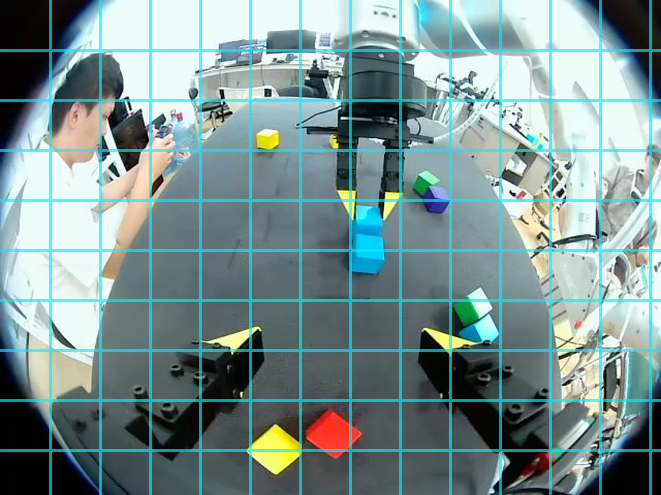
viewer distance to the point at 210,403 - 50 mm
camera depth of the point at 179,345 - 157 mm
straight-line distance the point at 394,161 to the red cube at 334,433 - 258 mm
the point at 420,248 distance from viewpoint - 274 mm
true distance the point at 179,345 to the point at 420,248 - 307 mm
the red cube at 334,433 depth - 120 mm
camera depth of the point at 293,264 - 233 mm
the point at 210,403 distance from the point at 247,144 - 439 mm
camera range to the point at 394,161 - 214 mm
